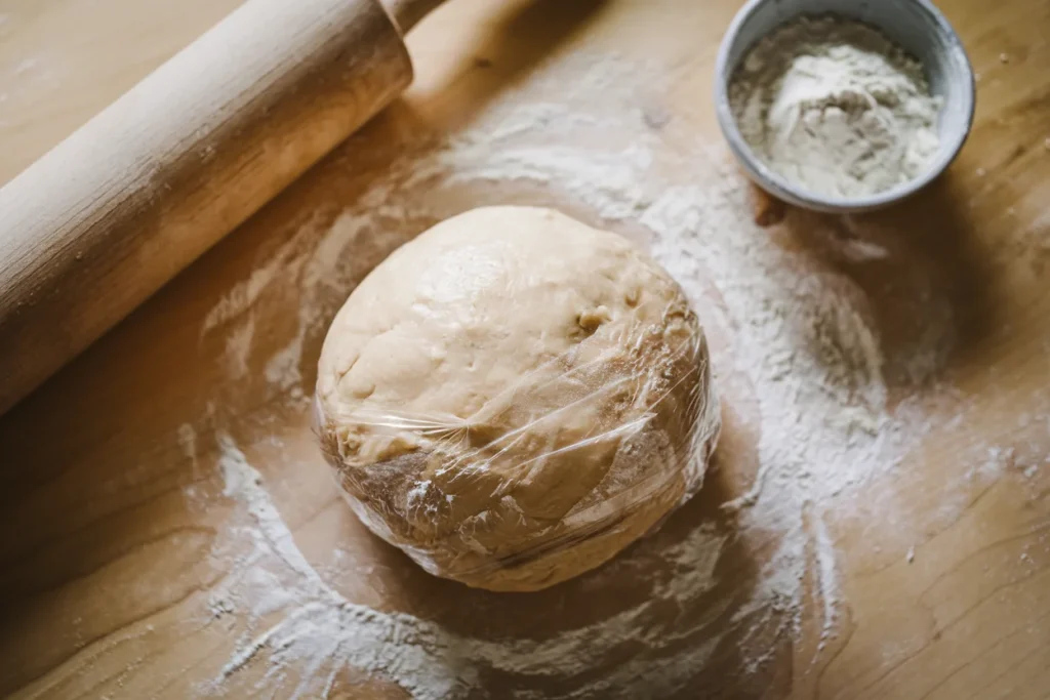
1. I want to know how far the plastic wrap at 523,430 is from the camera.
28.3cm.
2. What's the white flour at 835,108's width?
7.8cm.
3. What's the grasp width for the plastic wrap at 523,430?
11.8cm.
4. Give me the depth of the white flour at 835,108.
34.0cm.
